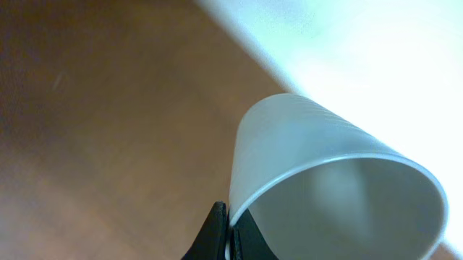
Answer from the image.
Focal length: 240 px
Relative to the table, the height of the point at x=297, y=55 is 3.2 inches.
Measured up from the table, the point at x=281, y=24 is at 4.1 inches.
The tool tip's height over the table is 12.2 inches.
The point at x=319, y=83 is 2.8 inches above the table.
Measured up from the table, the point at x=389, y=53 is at 7.9 inches.
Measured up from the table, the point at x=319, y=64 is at 4.0 inches.
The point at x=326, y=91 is 2.8 inches above the table.
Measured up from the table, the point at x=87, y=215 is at 0.0 inches.
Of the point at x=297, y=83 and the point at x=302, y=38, the point at x=297, y=83 is lower.
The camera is 16.0 inches above the table.
